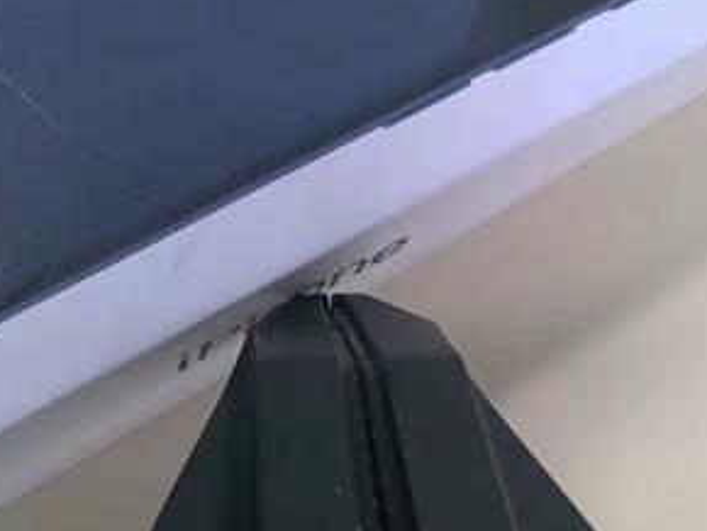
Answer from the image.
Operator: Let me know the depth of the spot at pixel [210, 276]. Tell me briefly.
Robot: 8.4cm from the camera.
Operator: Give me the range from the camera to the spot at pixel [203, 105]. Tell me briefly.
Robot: It's about 8.9cm away.
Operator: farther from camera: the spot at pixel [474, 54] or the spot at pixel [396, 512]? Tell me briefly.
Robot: I'd go with the spot at pixel [474, 54].
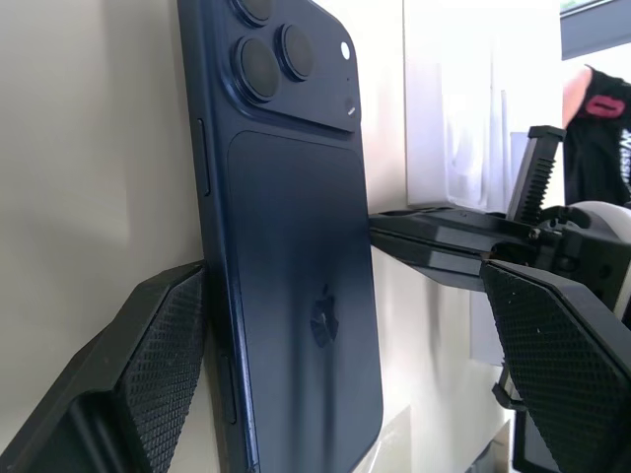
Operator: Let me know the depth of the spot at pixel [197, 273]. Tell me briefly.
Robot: 8.7cm from the camera.
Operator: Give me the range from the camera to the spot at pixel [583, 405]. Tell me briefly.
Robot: It's about 6.5cm away.
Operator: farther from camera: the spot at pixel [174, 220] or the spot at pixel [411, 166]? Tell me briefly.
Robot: I'd go with the spot at pixel [411, 166].
